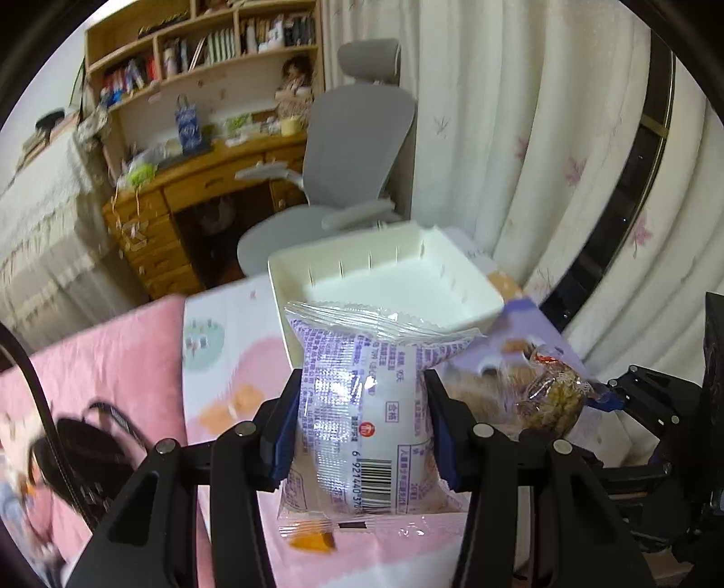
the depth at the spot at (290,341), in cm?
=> Somewhere near 35 cm.
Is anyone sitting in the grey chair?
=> No, the grey chair is empty.
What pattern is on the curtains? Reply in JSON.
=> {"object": "curtains", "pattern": "scattered pink flowers"}
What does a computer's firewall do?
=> Filters network traffic
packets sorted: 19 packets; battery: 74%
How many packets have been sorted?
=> 19 packets have been sorted.
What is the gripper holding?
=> It is holding a clear plastic packet with purple printing.
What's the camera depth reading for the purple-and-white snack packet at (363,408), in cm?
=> It's 9 cm away.
